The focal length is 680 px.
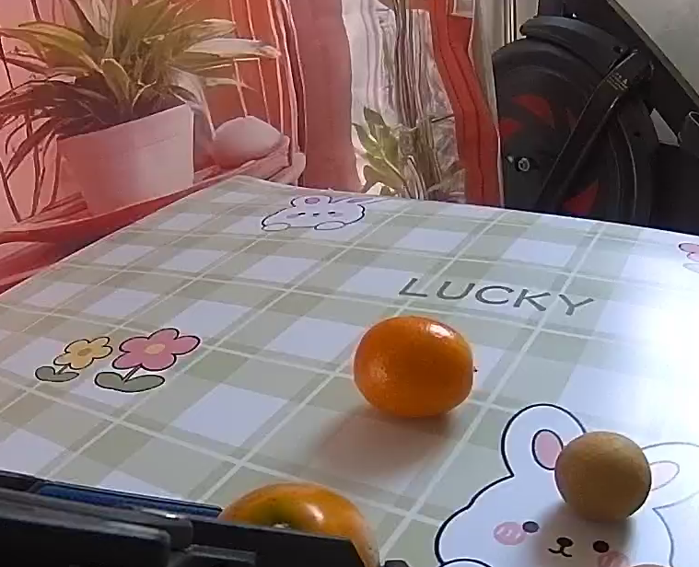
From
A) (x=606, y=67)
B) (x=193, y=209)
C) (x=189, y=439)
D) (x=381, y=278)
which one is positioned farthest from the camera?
(x=606, y=67)

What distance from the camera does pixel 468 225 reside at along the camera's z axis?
406 millimetres

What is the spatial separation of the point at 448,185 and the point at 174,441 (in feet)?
2.88

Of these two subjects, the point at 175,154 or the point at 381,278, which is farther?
the point at 175,154

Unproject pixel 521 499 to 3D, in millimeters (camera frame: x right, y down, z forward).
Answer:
(52, 62, 192)

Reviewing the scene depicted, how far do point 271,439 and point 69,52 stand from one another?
0.48 metres

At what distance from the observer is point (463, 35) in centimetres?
105.6

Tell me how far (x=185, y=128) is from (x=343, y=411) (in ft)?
1.55

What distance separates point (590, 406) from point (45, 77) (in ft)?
1.75

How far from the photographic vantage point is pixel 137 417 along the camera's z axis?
0.26 m

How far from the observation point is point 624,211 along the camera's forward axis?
1.07 metres

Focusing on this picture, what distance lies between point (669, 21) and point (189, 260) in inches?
45.04

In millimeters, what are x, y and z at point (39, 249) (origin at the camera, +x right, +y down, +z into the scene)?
(-281, -38, 588)

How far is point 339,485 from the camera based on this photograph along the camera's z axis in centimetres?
20.7

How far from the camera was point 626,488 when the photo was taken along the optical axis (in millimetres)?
170

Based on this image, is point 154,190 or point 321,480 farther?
point 154,190

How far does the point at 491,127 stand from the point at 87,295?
0.88 m

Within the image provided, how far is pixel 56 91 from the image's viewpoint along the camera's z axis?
0.57m

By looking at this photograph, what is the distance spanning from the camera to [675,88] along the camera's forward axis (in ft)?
3.01

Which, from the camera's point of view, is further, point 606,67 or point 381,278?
point 606,67

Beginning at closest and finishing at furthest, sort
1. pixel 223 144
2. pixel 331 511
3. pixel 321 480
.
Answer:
pixel 331 511, pixel 321 480, pixel 223 144

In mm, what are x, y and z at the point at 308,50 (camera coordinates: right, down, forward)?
(-40, -263, 743)

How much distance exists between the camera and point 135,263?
0.42m
